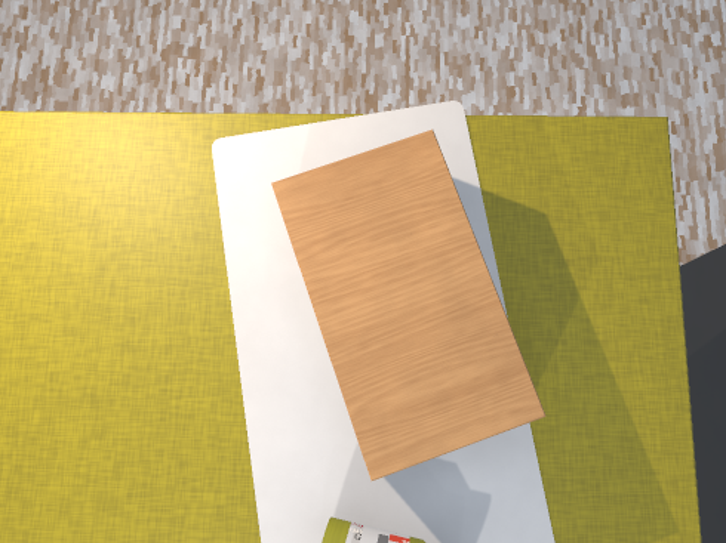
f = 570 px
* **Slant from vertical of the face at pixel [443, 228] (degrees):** 90
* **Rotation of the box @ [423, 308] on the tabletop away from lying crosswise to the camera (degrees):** 71
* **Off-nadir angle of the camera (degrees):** 14
